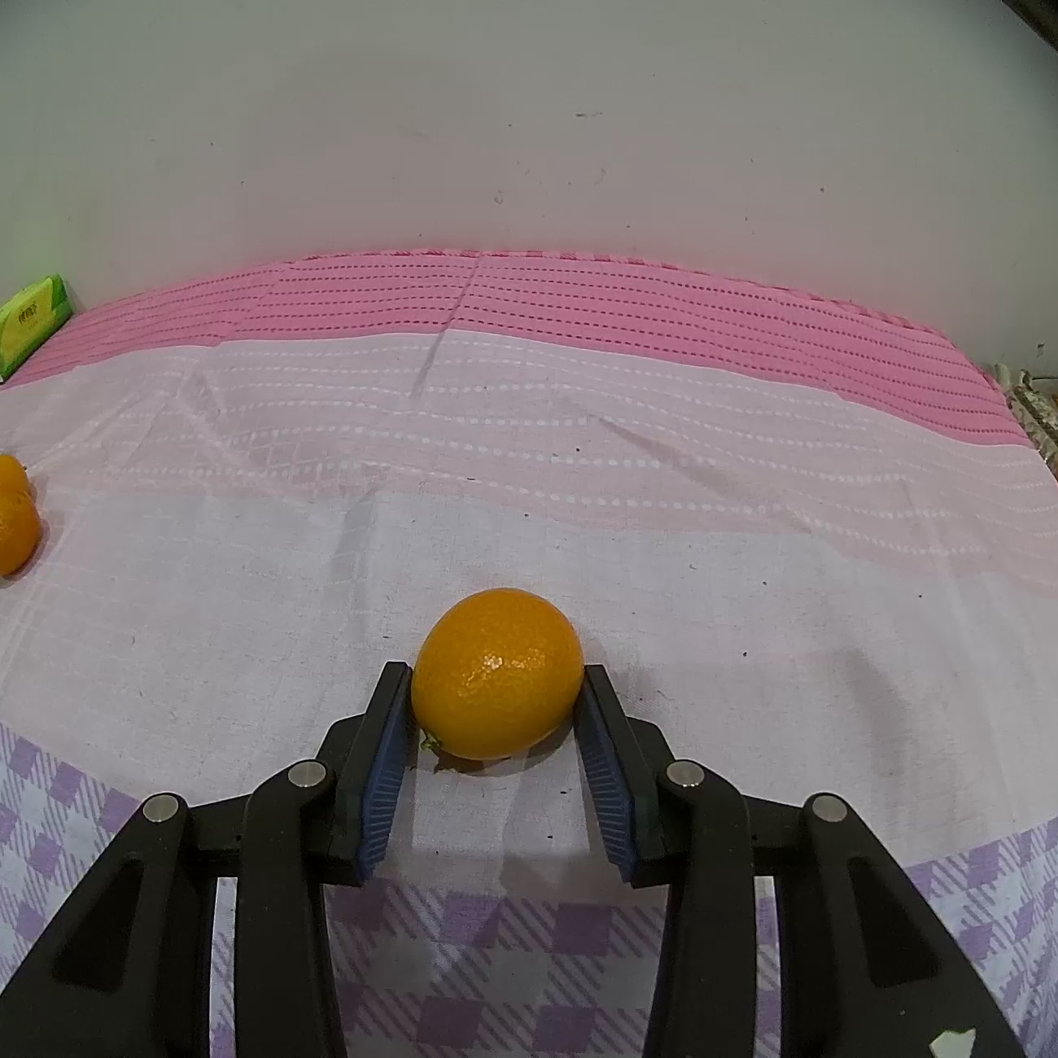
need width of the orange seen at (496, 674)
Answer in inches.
1.5 in.
